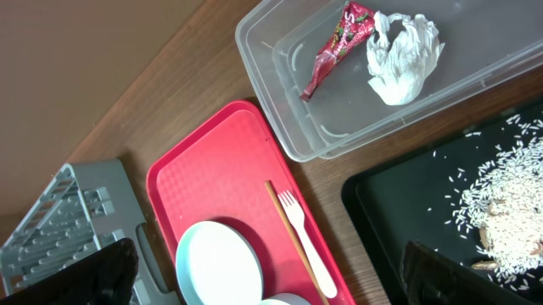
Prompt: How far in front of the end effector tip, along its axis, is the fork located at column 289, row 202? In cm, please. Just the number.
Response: 26.7

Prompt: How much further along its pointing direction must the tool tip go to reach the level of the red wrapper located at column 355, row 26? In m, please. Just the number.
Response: 0.306

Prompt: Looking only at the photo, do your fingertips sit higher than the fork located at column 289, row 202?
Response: no

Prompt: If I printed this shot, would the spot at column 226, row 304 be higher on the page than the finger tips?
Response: no

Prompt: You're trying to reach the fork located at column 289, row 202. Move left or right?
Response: right

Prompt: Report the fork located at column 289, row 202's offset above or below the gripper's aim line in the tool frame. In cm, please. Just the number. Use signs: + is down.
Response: 16.6

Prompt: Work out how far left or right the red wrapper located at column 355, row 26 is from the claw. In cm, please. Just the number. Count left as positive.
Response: -10.6

